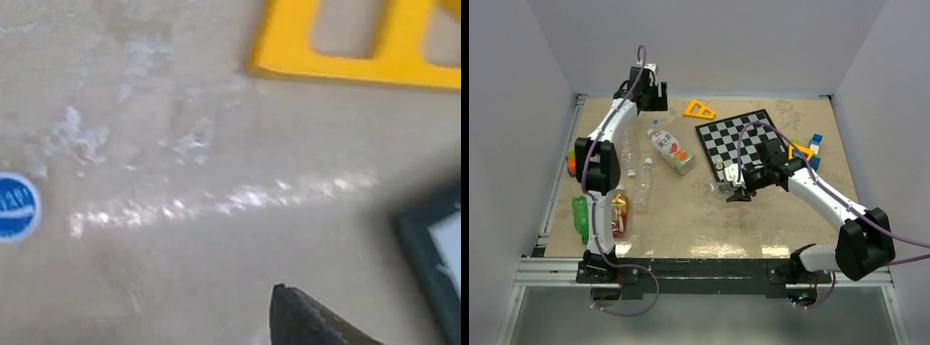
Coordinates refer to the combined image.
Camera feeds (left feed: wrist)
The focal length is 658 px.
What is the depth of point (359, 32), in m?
0.309
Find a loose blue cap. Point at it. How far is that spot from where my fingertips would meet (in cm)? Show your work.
Where the fingertips would meet: pixel (105, 299), depth ≈ 14.8 cm
Loose blue cap: pixel (6, 208), depth ≈ 26.8 cm
Ahead = object depth - fingertip depth = 26.8 - 14.8 = 12.0 cm
Right of the fingertips ≈ -4.7 cm
Down from the fingertips ≈ -1.7 cm
Straight-line distance = sqrt(ahead^2 + right^2 + down^2) = sqrt(12.0^2 + (-4.7)^2 + (-1.7)^2) = 13.0 cm
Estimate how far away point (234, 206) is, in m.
0.298
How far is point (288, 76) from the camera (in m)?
0.295
